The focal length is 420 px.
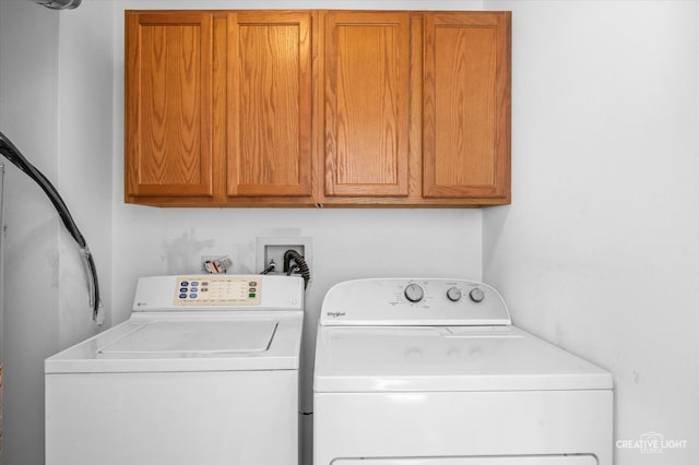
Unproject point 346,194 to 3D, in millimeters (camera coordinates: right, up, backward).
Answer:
(-11, 156, -1732)

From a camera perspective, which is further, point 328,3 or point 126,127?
point 328,3

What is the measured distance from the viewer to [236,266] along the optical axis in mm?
2088

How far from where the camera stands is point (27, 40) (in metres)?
1.59

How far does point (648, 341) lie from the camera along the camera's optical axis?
1.01m

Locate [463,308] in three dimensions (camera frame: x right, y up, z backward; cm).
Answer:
(48, -32, -177)

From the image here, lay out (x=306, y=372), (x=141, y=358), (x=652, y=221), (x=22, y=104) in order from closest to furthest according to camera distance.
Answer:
1. (x=652, y=221)
2. (x=141, y=358)
3. (x=22, y=104)
4. (x=306, y=372)

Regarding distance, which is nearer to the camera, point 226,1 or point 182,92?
point 182,92

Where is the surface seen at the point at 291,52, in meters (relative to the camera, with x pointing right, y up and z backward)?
(-0.24, 0.73, -1.71)

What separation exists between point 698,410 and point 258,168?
5.02 ft

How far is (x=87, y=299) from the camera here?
1.78m

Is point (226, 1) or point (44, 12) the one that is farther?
point (226, 1)

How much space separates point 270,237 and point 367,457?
48.6 inches

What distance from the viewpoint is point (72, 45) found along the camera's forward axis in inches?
66.8

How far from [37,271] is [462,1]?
2255 millimetres

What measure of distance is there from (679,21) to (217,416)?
1490mm

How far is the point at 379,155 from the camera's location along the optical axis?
1.73m

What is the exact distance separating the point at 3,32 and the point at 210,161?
2.94ft

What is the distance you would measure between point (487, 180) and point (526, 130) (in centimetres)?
24

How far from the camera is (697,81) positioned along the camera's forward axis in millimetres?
867

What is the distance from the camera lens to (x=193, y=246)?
209 centimetres

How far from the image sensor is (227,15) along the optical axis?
67.1 inches

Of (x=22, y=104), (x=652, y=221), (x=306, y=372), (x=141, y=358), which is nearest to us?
(x=652, y=221)
